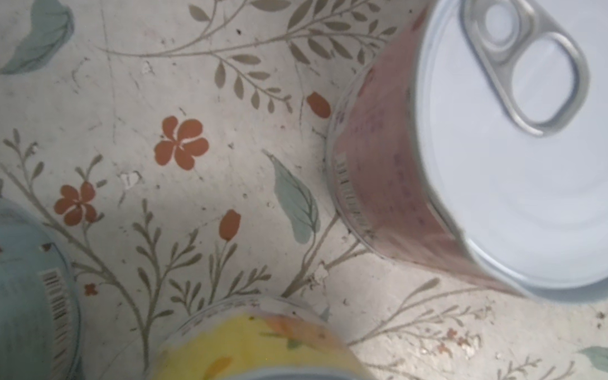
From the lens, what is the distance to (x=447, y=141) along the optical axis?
0.248 feet

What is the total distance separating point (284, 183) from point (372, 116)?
0.05 metres

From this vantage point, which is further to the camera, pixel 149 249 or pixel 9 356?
pixel 149 249

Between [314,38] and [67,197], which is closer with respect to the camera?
[67,197]

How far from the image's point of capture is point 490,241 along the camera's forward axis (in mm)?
77

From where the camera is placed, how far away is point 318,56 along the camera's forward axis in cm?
13.4

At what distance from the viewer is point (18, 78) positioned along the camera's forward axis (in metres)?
0.11

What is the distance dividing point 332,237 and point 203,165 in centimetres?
4.9

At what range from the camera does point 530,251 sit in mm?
79

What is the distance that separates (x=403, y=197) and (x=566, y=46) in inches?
1.77

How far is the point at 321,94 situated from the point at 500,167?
0.230ft

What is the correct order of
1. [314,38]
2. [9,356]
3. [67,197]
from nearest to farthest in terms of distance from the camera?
[9,356] < [67,197] < [314,38]

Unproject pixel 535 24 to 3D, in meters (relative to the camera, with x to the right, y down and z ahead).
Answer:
(0.048, -0.031, 0.082)

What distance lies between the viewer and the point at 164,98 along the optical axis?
0.12m

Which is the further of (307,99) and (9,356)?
(307,99)

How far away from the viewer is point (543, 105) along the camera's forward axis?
0.08 m

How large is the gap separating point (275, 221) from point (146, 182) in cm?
4.3

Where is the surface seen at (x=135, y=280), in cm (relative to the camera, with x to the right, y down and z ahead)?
(-5.4, 2.7, 11.6)

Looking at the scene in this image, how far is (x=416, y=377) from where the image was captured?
0.14 meters

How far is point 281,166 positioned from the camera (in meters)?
0.13

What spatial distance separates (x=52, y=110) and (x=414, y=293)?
13.2 centimetres

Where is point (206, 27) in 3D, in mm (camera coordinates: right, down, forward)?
(-32, -49, 126)

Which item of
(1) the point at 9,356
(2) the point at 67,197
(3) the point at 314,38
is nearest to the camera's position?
(1) the point at 9,356
